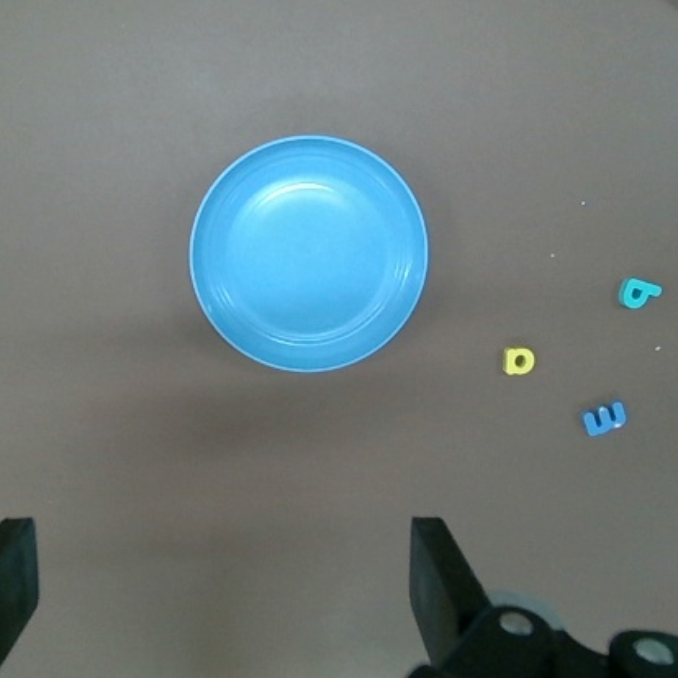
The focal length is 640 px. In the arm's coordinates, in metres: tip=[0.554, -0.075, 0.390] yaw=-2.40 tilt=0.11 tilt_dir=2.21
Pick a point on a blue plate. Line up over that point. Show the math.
Blue plate: at (310, 239)
Going straight down, the gripper lands at: (258, 274)
Gap right in the image ≈ 0.045 m
Gap up in the image ≈ 0.030 m
Image right, in the arm's axes = (cos(yaw), sin(yaw)) = (cos(-2.40), sin(-2.40)) = (-0.737, -0.675)
Image up, in the arm's axes = (-sin(yaw), cos(yaw)) = (0.675, -0.737)
Move = gap right × image right + gap up × image up = 0.045 × (-0.737, -0.675) + 0.030 × (0.675, -0.737) = (-0.013, -0.052) m
New position = tip + move = (0.554, -0.075) + (-0.013, -0.052) = (0.541, -0.127) m
Distance to move = √((-0.013)² + (-0.052)²) = 0.054 m
Lined up to begin with (within 0.02 m)? 0.054 ≥ 0.02, so no
